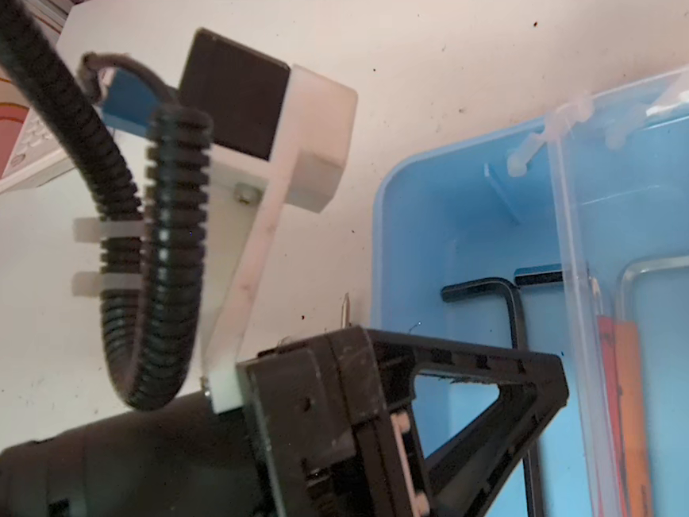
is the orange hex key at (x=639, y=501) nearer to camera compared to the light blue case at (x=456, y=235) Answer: yes
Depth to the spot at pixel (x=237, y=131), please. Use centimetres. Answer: That's 14.8 cm.
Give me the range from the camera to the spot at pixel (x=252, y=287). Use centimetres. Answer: It's about 14.2 cm away.
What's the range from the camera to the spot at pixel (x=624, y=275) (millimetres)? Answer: 247 mm from the camera.
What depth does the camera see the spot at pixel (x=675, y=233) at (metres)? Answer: Roughly 0.240 m from the viewpoint.
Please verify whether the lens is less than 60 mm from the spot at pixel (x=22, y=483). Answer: no
